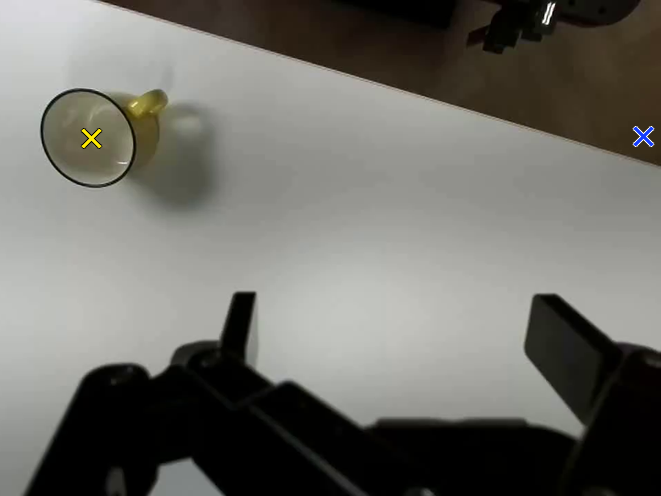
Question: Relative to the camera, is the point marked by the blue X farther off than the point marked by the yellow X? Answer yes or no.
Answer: Yes.

